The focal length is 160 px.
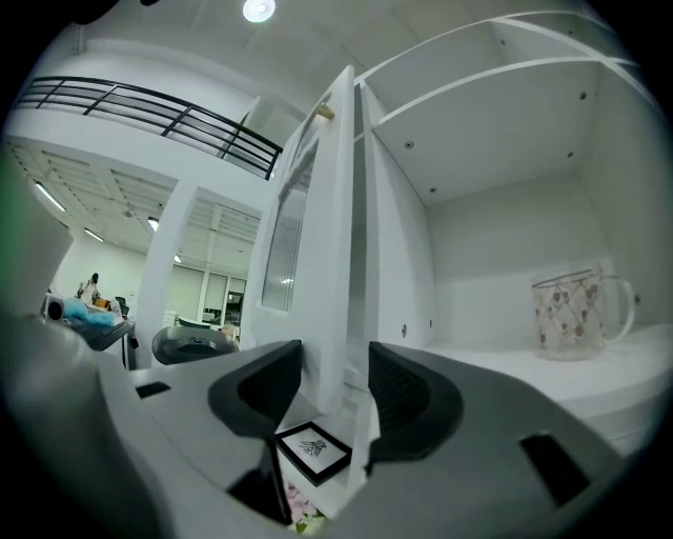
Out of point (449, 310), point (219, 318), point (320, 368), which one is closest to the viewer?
point (320, 368)

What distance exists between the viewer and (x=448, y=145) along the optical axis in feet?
0.60

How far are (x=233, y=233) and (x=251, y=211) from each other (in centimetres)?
99.8

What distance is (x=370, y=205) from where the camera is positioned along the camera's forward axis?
0.15 metres

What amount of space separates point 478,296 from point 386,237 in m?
0.24

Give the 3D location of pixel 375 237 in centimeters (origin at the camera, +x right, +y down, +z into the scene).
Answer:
(3.6, -2.7, 14.3)

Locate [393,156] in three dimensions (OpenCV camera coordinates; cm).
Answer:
(9.5, -18.4, 22.6)

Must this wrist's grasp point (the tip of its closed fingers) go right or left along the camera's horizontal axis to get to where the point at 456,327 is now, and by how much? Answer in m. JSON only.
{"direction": "right", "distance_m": 0.234}

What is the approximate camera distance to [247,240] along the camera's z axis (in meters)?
2.68

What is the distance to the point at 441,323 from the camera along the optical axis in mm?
273

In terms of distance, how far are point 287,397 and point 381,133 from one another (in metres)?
0.31

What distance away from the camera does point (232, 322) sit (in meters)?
4.99

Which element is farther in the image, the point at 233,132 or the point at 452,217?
the point at 233,132

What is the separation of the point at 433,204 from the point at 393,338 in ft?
1.10

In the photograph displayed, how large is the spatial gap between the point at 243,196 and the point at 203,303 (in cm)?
482.6

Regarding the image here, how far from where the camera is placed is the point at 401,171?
0.799 ft

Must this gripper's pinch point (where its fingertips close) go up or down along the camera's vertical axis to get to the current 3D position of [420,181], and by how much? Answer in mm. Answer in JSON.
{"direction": "up", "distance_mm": 221}

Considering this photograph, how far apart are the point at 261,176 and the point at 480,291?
8.615 feet

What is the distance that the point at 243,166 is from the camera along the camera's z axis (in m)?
1.87

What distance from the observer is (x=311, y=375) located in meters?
0.10

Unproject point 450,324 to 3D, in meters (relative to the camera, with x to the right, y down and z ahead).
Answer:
(0.220, 0.113, 0.259)

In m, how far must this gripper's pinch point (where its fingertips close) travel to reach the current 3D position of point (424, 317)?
0.18

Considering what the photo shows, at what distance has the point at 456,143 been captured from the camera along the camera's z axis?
0.578 ft

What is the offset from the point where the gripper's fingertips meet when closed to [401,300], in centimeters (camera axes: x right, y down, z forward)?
(7.3, -1.8, 4.9)

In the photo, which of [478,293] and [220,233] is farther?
[220,233]

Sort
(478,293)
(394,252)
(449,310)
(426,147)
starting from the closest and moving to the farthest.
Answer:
(394,252) → (426,147) → (478,293) → (449,310)

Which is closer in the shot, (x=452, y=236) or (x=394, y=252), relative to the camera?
(x=394, y=252)
